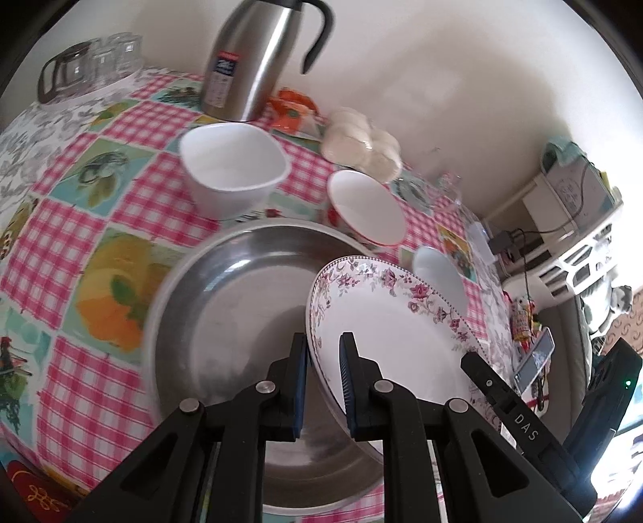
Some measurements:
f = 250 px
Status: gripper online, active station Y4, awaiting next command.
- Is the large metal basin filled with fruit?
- No
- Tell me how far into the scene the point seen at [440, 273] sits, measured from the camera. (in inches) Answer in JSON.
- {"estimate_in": 12.8}
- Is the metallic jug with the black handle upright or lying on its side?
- Upright
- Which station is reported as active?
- Y4
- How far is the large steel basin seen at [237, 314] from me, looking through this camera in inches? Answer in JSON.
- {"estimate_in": 7.1}
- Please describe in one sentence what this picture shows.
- A black robotic gripper reaches over a table with a checked, fruit-patterned cloth that holds a metal basin, a floral plate, several bowls and a metallic jug.
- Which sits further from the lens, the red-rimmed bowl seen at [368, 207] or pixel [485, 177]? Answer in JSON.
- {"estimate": "pixel [485, 177]"}
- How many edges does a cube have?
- Twelve
